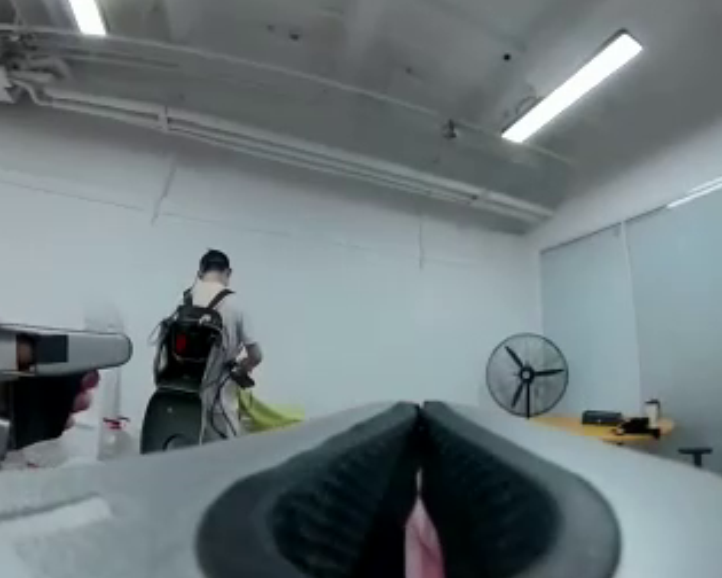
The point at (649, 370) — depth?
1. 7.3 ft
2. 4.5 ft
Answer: 1.
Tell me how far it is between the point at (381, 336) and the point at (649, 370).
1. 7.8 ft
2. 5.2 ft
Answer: 1.
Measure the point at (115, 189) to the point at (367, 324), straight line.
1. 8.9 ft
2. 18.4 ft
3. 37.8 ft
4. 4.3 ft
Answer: 1.
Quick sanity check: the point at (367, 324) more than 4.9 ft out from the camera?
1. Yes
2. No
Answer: 1.
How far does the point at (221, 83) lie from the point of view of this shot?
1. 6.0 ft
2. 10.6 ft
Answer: 2.
